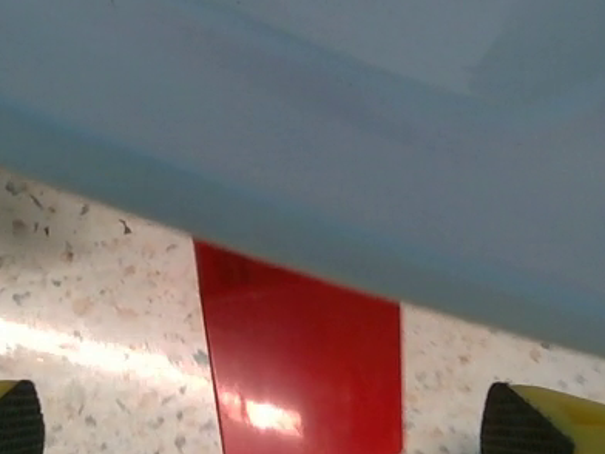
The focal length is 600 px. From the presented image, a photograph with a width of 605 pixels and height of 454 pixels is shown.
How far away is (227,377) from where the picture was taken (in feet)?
0.317

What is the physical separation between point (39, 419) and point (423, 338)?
8.3 cm

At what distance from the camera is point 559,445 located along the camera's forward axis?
0.248 ft

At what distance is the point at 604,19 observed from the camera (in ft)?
0.388

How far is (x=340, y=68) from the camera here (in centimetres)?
11.1

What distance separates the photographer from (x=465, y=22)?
11.3 centimetres

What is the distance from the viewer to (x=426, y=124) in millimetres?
119

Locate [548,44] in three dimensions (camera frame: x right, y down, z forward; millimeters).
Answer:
(47, -35, 118)

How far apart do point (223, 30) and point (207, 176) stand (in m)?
0.061

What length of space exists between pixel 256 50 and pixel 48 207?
0.049 metres

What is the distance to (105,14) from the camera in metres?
0.098

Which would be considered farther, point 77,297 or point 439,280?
point 77,297

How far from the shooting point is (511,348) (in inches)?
5.77

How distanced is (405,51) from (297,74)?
0.021 metres

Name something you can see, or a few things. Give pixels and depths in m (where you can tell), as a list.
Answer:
- white tray (298, 25): 0.106 m
- red brick (298, 371)

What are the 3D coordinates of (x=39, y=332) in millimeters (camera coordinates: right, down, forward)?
(-54, 22, 119)

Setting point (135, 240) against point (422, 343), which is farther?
point (422, 343)

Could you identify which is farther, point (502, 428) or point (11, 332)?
point (11, 332)
